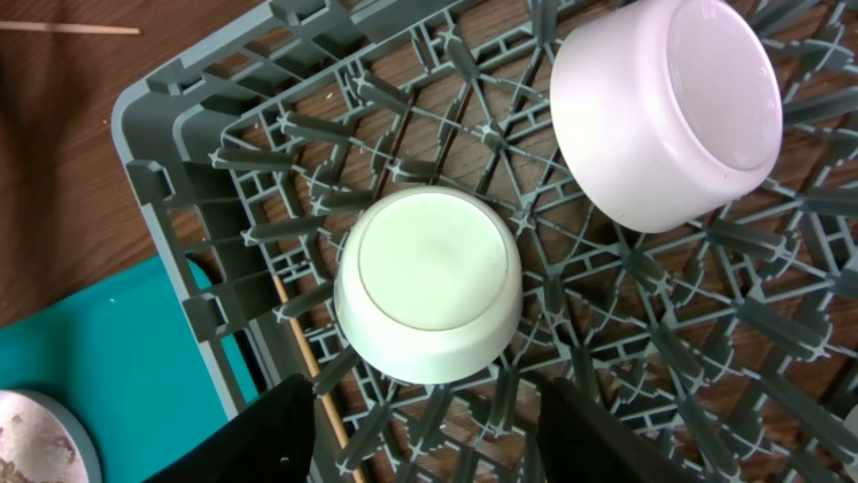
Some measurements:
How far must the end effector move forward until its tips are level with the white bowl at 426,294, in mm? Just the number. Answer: 122
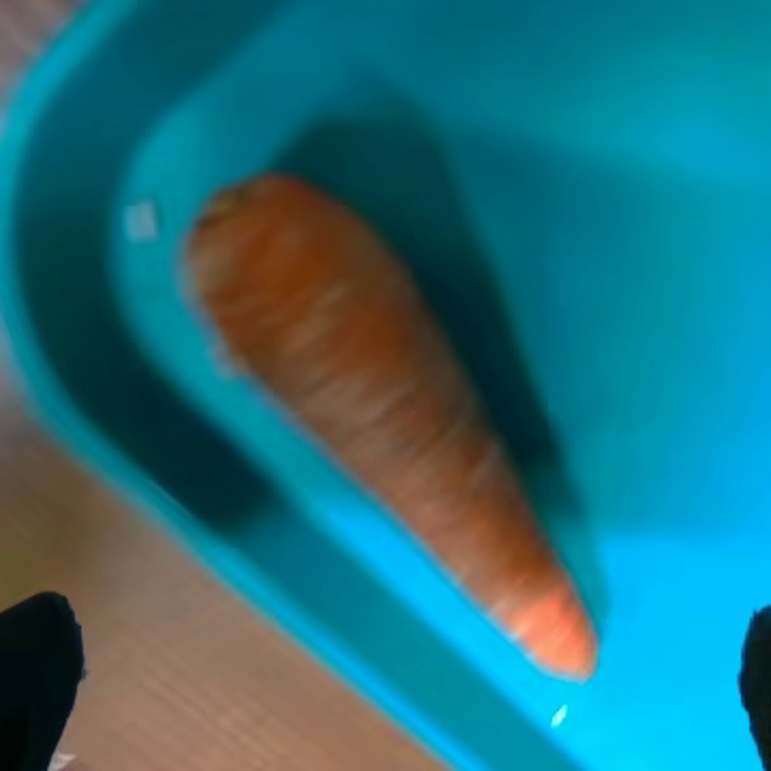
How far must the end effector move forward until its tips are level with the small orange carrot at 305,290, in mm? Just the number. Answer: 14
